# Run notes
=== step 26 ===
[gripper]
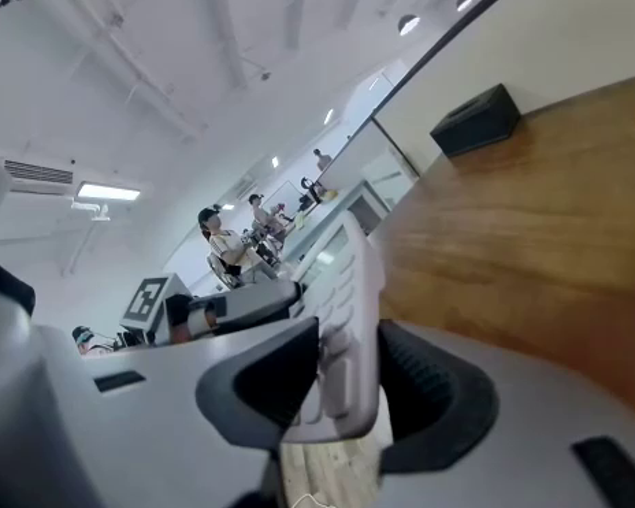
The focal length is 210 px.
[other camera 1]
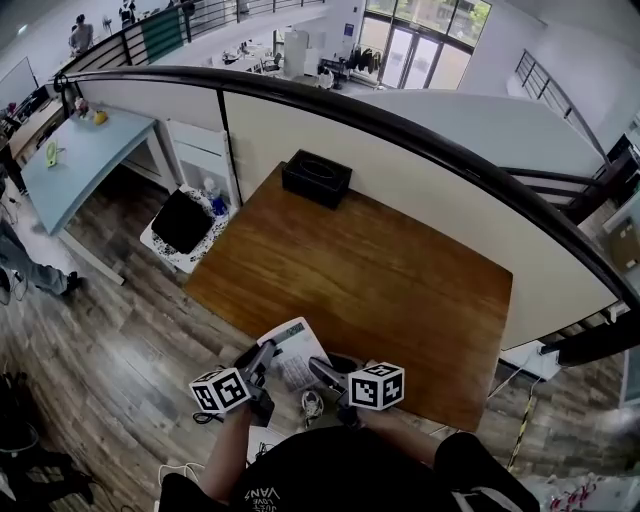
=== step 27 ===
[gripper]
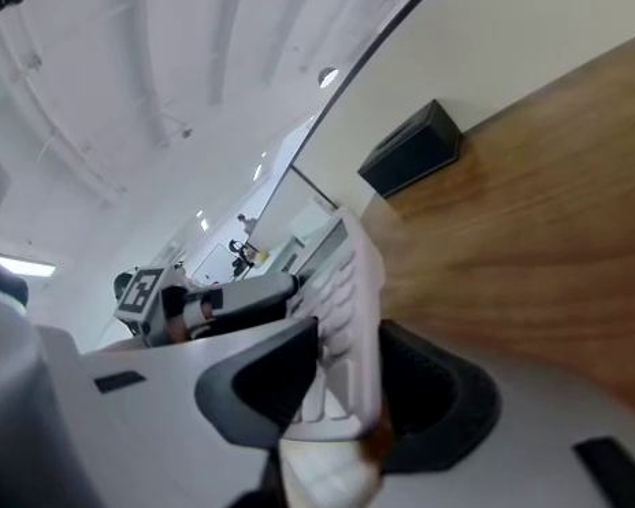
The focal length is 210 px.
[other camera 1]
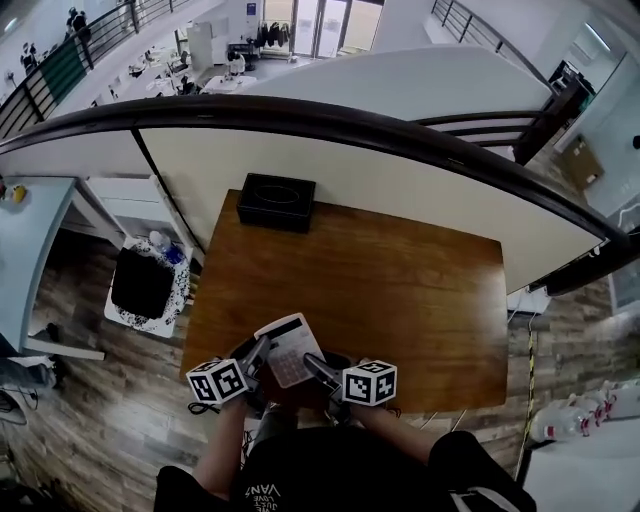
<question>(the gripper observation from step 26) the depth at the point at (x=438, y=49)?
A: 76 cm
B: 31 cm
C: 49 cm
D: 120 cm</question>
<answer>B</answer>
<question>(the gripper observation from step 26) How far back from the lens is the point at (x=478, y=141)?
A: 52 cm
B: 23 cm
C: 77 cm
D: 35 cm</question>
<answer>D</answer>
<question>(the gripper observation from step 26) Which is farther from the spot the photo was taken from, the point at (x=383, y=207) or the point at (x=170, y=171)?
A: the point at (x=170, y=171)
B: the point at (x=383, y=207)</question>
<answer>A</answer>
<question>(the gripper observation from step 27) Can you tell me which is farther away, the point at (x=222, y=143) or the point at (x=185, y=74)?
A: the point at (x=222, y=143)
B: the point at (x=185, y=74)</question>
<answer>A</answer>
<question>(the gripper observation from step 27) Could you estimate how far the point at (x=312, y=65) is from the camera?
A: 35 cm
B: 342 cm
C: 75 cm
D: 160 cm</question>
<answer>B</answer>
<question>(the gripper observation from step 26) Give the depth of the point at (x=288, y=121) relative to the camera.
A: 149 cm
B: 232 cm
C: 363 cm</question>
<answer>C</answer>
